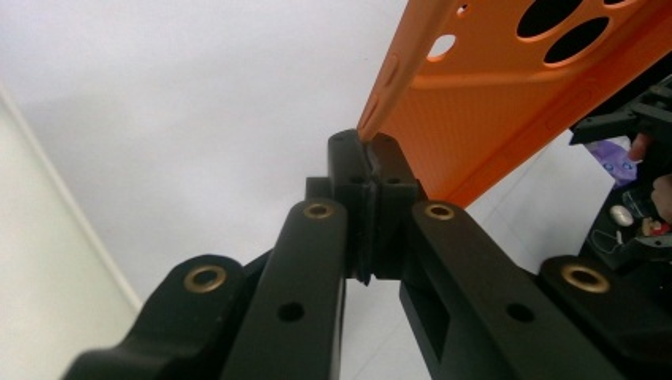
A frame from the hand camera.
What's the depth to the orange phone case near column 509, row 103?

The depth of the orange phone case near column 509, row 103 is 136 mm.

I need the actual distance from the orange phone case near column 509, row 103 to the spot at column 227, row 216, not the on-screen one.

The Euclidean distance from the orange phone case near column 509, row 103 to the spot at column 227, row 216 measures 188 mm.

Compare the spot at column 450, row 144 with the spot at column 574, row 56: which one is closer to the camera?

Of the spot at column 450, row 144 and the spot at column 574, row 56, the shallower in depth is the spot at column 574, row 56.

Can you tell if the spot at column 40, row 293 is closer to the camera than the spot at column 227, row 216? True or false?

true

Which one's nearer, the spot at column 243, row 165 or the spot at column 308, row 358?

Comparing the spot at column 243, row 165 with the spot at column 308, row 358, the nearer to the camera is the spot at column 308, row 358.

Say whether the spot at column 170, row 59 is located less than 400 mm from the camera that shot this. True or false?

true

Length of the straight line joining the spot at column 574, row 56 and the spot at column 40, row 293?

The segment joining the spot at column 574, row 56 and the spot at column 40, row 293 has a length of 270 mm.

How distant is the spot at column 308, row 358 from the spot at column 170, row 59?

The direct distance between the spot at column 170, row 59 and the spot at column 308, row 358 works out to 293 mm.

